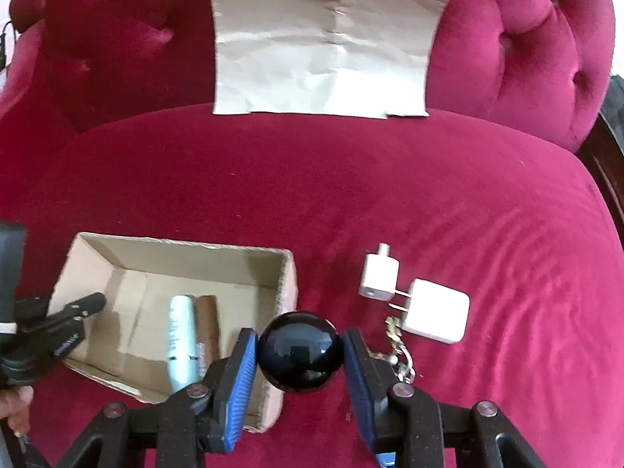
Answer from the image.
- Along the viewing direction, how far away is the brown tube at (206,306)? Report lengths in centimeters. Digits only.
= 22.9
- Compare the depth of the red velvet seat at (102,134) and the metal keychain at (404,369). Which is farther?
= red velvet seat
- Find the true width of the glossy black ball at (299,350). Report lengths in centimeters. Digits only.
= 3.2
- Compare the depth of the cardboard box at (139,274) and the glossy black ball at (299,350); which is closer to the camera?
= glossy black ball
- Tell me how far it is between the metal keychain at (404,369) and the glossy black ball at (299,350). Report lengths in centimeters. Digits only.
= 14.6
